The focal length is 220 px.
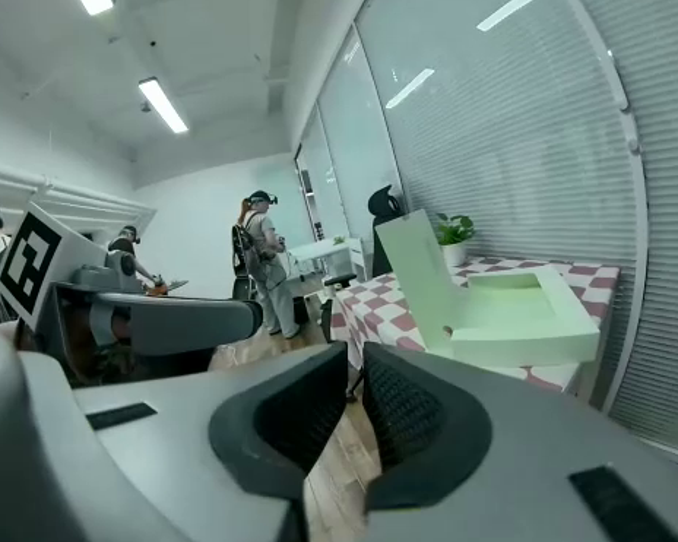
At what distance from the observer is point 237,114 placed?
3.326 m

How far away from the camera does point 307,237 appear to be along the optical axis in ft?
13.645

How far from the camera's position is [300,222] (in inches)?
160.81

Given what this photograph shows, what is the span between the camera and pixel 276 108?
11.599 feet

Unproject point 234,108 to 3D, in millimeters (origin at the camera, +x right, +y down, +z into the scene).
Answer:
(-1954, -2840, 3128)

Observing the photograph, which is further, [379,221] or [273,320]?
[273,320]

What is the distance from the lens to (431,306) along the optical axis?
1.437 feet

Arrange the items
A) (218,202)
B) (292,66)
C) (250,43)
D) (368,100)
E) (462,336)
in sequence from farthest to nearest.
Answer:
(218,202) > (292,66) > (250,43) > (368,100) > (462,336)

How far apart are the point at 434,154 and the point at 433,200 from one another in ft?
0.796

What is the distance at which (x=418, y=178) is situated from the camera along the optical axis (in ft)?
3.551

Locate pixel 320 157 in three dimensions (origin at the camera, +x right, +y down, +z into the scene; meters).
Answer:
(-0.237, -1.377, 2.448)

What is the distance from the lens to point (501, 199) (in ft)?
2.260

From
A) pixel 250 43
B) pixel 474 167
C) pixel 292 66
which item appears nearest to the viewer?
pixel 474 167

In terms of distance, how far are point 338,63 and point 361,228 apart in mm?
1493

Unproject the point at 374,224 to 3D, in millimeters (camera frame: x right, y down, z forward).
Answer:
(259, -336, 1554)

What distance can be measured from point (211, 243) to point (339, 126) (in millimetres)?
3150

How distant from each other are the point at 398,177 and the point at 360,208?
685 millimetres

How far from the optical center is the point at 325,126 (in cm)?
202.9

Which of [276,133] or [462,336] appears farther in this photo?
[276,133]

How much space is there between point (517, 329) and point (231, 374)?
402 mm

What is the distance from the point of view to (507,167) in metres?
0.615

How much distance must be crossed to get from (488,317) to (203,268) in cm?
428.8

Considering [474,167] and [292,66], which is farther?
[292,66]
